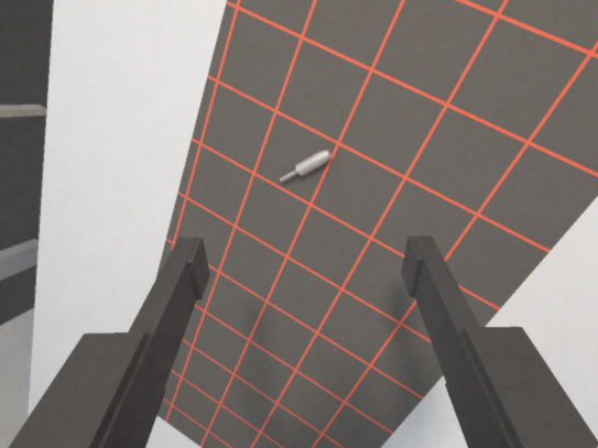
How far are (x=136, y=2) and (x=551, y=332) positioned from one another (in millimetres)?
382

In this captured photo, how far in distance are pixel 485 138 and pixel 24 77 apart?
1.940 metres

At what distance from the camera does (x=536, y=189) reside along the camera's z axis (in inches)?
7.82

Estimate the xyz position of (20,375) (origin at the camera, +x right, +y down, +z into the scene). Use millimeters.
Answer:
(-1175, 641, 1542)

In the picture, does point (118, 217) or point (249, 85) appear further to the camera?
point (118, 217)

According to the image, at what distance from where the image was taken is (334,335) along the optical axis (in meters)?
0.293

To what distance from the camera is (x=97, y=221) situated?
0.358m

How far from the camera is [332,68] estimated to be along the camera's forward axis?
21.9 cm

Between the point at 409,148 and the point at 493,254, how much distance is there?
0.297ft

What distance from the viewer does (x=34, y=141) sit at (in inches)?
64.15

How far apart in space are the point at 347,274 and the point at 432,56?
0.162 m

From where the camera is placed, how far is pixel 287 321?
307 mm

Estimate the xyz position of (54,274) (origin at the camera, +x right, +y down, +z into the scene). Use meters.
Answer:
(-0.284, 0.058, 0.417)

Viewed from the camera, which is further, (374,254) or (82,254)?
(82,254)

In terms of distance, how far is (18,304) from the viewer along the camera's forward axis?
217.0cm

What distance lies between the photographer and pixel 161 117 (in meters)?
0.285

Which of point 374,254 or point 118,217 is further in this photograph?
point 118,217
